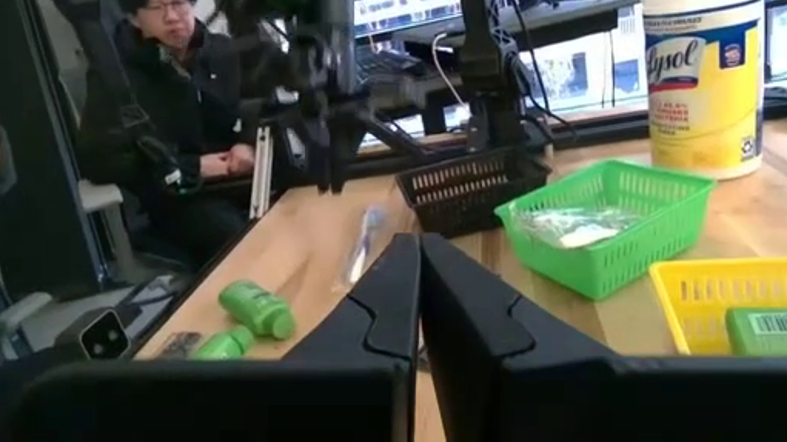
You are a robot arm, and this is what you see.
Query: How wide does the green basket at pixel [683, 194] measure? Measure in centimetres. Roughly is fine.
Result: 17 cm.
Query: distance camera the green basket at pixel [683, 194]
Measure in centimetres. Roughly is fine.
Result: 44 cm.
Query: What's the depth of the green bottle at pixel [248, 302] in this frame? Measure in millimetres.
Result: 454 mm.
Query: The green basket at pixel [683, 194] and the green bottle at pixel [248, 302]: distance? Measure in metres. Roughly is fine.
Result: 0.40 m.
